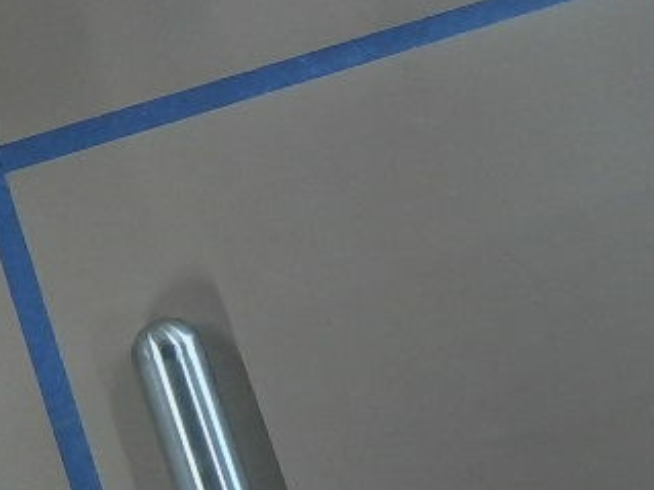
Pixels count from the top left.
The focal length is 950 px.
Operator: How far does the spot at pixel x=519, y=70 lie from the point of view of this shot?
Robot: The spot at pixel x=519, y=70 sits about 35.6 centimetres away.
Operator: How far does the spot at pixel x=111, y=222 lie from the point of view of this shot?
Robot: The spot at pixel x=111, y=222 sits about 33.2 centimetres away.
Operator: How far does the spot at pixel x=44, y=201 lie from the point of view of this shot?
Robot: The spot at pixel x=44, y=201 sits about 32.8 centimetres away.
